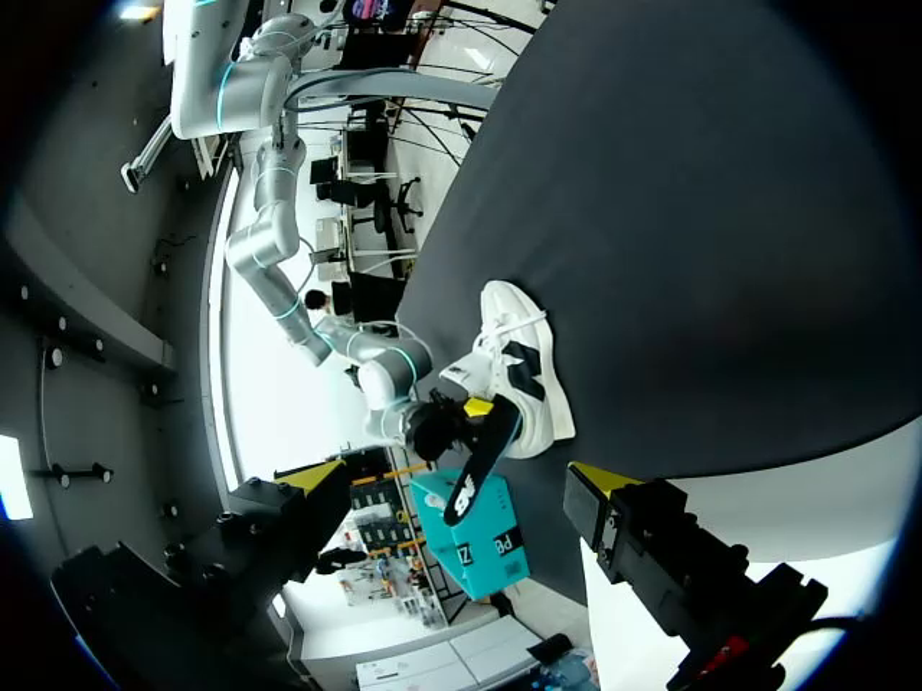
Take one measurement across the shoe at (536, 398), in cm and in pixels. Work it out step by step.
True size ≈ 21.1 cm
Opposite edges: (481, 329), (568, 437)
Size in pixels = √((568 − 481)² + (437 − 329)²) = 139 px
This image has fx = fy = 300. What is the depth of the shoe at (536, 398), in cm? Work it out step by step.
Depth = focal length × true size ÷ size in pixels = 300 × 21.1 ÷ 139 = 45.5 cm
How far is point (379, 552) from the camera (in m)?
2.383
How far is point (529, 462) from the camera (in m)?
0.557
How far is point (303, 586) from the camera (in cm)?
245.8
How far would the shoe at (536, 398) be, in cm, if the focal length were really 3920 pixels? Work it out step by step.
Depth = focal length × true size ÷ size in pixels = 3920 × 21.1 ÷ 139 = 595.1 cm
